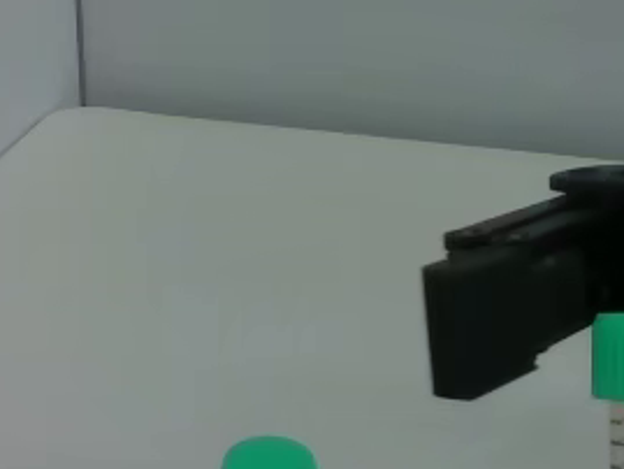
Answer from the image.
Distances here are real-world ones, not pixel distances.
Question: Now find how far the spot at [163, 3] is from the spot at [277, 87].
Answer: 8 centimeters

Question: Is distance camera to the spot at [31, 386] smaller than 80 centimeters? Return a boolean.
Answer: true

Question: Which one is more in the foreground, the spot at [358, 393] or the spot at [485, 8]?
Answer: the spot at [358, 393]

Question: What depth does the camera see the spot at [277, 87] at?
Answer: 80 centimeters

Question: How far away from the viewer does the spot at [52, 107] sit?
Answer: 79 centimeters

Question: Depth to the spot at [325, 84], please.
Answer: 80 centimeters

